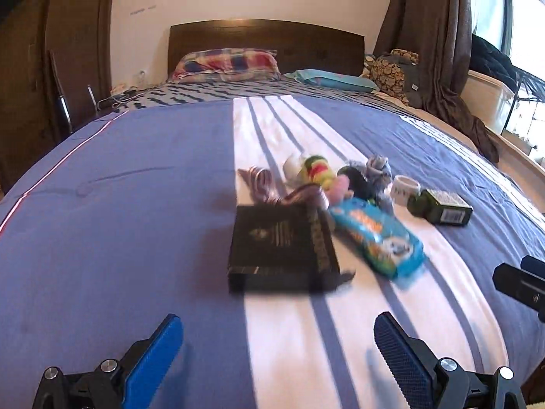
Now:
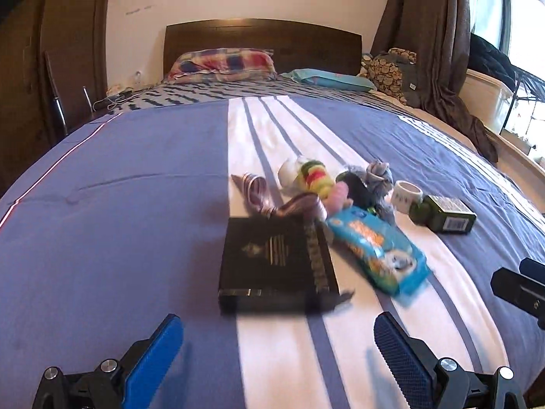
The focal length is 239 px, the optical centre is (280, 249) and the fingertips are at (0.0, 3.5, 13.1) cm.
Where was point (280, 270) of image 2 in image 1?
[286, 252]
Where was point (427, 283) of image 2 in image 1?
[424, 268]
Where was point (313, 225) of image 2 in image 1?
[316, 213]
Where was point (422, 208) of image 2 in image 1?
[419, 201]
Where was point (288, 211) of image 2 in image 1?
[292, 201]
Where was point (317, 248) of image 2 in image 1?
[320, 233]
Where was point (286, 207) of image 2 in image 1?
[291, 197]
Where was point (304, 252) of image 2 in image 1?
[307, 237]
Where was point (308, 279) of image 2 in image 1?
[311, 260]
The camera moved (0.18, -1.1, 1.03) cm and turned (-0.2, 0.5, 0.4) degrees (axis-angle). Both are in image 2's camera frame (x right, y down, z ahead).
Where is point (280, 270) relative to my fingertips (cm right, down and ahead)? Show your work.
Match in image 1: (286, 252)
Lens distortion: small
Corrected for the turn = (286, 252) rotated by (0.2, -0.5, -0.4) degrees = (284, 251)
Disparity in y = 251 - 270 = -19 px
Pixels from centre = 251 - 249 = 2 px
Depth = (focal length * move down - pixels from centre * move ahead) / disparity = (239 * (-1.1) - 2 * 1.03) / (-19) = (-262.9 - 2.06) / (-19) = -264.96 / (-19) = 13.9 cm
Right of the camera = (x - centre x) * depth / focal length = (280 - 280) * 13.9 / 239 = 0.0 cm
Down from the camera = (y - centre y) * depth / focal length = (270 - 249) * 13.9 / 239 = 1.2 cm
Offset = (right, down, depth) - fingertips = (0.0, 1.2, 13.9) - (0.0, 3.5, 13.1) = (0.0, -2.3, 0.8) cm
Between the fingers? no
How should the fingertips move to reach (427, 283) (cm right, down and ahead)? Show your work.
Match in image 1: (424, 268)
Lens distortion: too large to triangulate
Estimated depth ~ 16.0 cm
Right of the camera ~ 11.6 cm
Down from the camera ~ 2.7 cm
Offset = (right, down, depth) - fingertips = (11.6, 2.7, 16.0) - (0.0, 3.5, 13.1) = (11.6, -0.8, 2.9) cm
Between the fingers? no
